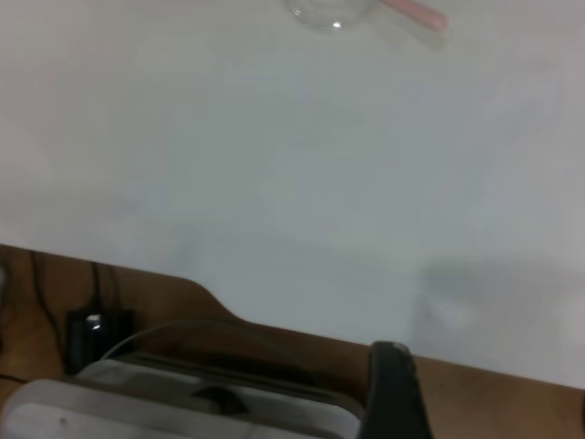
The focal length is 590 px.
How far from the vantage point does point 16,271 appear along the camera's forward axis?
1322 mm

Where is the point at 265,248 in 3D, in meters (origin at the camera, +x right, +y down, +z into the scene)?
(-0.022, 0.024, 0.483)

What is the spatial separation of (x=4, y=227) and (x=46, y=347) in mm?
870

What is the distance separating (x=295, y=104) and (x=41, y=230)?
0.24 metres

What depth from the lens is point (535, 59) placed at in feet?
1.50

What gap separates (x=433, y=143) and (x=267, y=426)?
447mm

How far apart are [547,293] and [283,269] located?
0.654 feet

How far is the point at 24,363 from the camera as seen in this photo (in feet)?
4.29

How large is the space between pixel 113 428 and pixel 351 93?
1.705 feet

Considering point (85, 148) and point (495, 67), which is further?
point (85, 148)

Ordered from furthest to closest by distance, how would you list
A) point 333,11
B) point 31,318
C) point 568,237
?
1. point 31,318
2. point 333,11
3. point 568,237

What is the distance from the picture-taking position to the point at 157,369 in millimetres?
956

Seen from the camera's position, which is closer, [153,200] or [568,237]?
[568,237]

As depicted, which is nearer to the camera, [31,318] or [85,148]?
[85,148]

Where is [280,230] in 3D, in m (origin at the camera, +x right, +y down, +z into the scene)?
(-0.010, 0.009, 0.482)

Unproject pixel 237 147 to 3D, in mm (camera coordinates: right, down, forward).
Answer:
(-45, -60, 492)

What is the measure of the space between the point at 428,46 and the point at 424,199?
0.12 metres

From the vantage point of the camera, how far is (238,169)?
1.609 feet

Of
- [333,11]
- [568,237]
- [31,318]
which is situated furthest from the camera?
[31,318]

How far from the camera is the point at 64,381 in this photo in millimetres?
810

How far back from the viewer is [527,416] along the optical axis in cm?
111.9

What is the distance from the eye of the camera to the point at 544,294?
17.61 inches

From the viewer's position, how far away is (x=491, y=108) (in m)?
0.46
